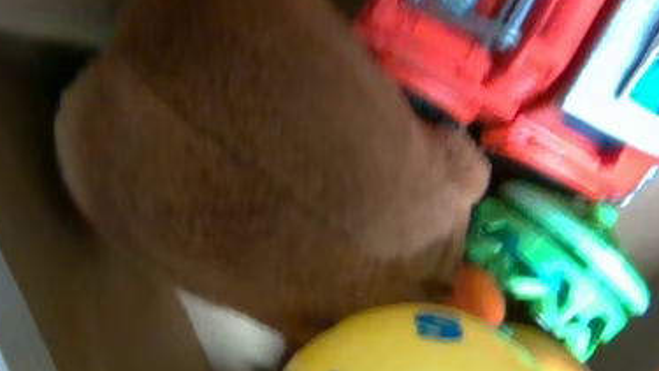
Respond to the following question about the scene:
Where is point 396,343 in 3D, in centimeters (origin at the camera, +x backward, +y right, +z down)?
(-10.9, 1.3, 3.0)

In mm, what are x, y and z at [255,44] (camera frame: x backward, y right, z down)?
(-110, -14, -27)

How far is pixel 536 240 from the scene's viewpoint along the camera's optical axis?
14.8 cm

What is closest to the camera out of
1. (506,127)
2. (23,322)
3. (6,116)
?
(23,322)

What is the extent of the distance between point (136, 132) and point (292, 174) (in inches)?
1.24

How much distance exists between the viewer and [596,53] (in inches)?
4.92

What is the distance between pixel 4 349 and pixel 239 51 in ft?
0.222

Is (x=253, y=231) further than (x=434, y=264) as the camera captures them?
No

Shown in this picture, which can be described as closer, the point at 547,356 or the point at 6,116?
the point at 6,116

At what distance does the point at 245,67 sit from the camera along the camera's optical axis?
4.28 inches

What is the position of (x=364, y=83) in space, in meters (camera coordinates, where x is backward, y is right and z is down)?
(-0.116, 0.007, -0.020)

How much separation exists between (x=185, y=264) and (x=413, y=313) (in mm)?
48

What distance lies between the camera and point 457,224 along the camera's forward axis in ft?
0.445

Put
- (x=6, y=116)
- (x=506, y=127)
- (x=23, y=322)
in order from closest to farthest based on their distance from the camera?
(x=23, y=322) < (x=6, y=116) < (x=506, y=127)

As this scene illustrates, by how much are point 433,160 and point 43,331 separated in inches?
3.42

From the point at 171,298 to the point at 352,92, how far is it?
0.106 m

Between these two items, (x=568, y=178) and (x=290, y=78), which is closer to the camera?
(x=290, y=78)

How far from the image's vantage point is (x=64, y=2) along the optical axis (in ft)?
0.401

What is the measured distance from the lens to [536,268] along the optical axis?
148 mm

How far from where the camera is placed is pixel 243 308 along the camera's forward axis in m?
0.120

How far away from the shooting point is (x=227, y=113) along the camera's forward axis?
0.108 metres

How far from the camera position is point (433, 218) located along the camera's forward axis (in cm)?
12.7

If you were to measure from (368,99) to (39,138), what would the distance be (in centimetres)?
8.0
